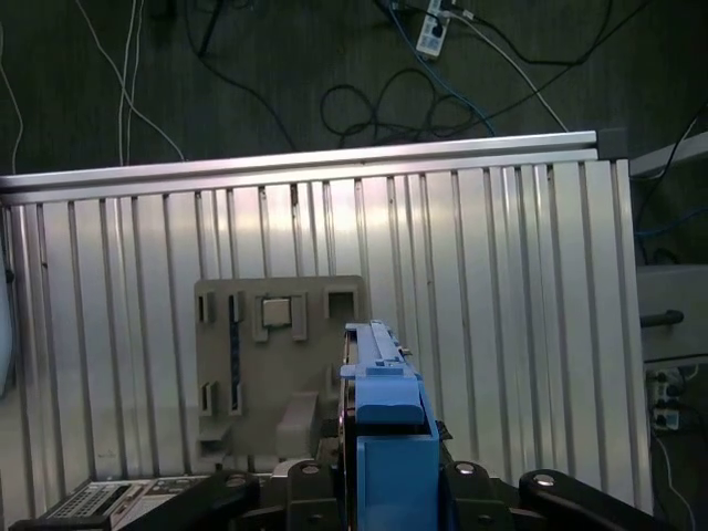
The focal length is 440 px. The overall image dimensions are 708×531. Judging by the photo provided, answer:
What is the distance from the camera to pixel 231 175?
1.784ft

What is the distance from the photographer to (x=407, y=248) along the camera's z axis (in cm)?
54.4

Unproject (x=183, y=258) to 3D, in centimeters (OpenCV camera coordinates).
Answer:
(-20.9, -1.5, 54.4)

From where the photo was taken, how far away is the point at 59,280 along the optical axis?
0.54 m

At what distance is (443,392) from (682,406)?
1.27 metres

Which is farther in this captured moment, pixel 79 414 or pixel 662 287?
pixel 662 287

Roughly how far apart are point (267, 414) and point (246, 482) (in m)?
0.46

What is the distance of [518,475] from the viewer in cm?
54.3

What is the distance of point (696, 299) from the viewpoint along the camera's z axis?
38.35 inches

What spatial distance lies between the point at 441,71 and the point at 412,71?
9.5 cm

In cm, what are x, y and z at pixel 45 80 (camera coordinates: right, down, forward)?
(-98.4, -61.3, 139.7)

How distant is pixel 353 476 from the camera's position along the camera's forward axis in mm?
116

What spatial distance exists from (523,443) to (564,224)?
0.912 feet

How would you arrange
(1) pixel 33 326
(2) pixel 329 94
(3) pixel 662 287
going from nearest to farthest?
(1) pixel 33 326
(3) pixel 662 287
(2) pixel 329 94

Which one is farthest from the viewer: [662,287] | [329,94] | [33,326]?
[329,94]

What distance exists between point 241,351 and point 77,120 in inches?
50.26

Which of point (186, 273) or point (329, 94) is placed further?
point (329, 94)

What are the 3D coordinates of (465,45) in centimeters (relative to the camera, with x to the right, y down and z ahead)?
(36.1, -71.3, 138.4)

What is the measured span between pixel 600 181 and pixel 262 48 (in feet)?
3.90

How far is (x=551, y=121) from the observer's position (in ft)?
4.58

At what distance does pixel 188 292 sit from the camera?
54.4 centimetres

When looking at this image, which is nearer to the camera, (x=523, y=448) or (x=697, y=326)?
(x=523, y=448)

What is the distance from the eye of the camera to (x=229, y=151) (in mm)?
1390
